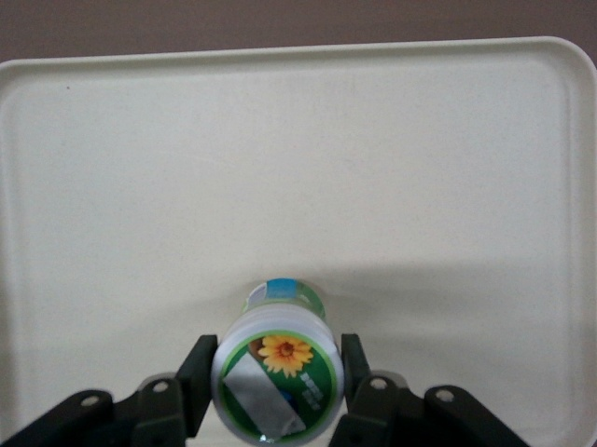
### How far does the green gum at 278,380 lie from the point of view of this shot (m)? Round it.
0.14

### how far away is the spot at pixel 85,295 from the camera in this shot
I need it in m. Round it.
0.23

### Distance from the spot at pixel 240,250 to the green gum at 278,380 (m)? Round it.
0.11

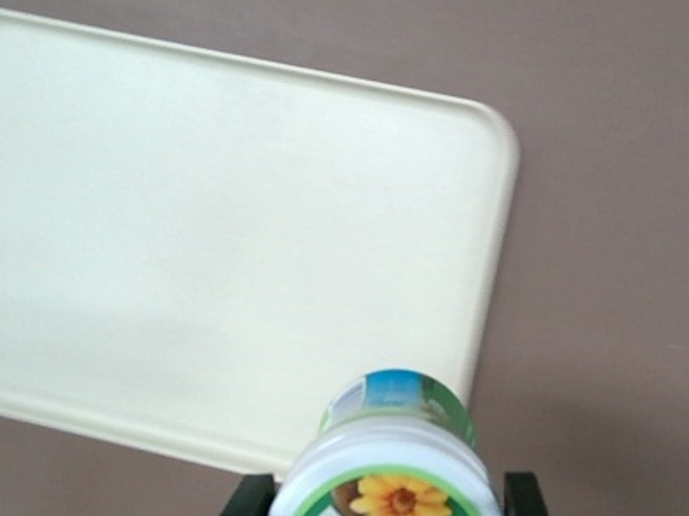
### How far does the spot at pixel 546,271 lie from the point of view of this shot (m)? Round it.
0.41

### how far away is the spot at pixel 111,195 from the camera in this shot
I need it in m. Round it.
0.47

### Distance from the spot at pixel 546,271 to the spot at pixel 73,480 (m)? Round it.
0.36

